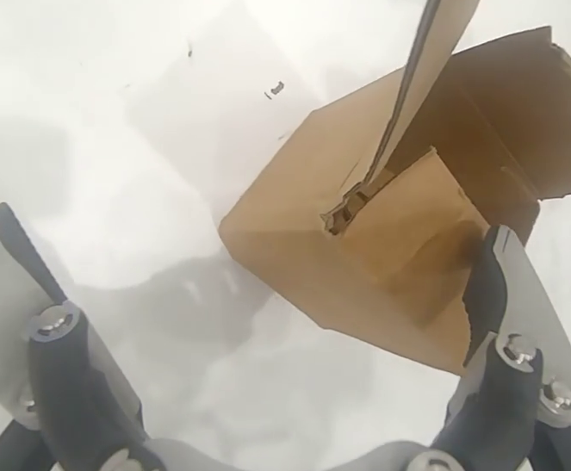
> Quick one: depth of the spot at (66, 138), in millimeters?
About 150 mm.
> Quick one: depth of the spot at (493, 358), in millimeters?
About 82 mm.
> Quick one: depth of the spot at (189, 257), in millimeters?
About 174 mm.
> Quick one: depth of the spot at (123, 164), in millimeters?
About 160 mm.
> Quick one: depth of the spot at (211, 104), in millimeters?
About 178 mm.
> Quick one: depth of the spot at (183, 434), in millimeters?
About 174 mm.
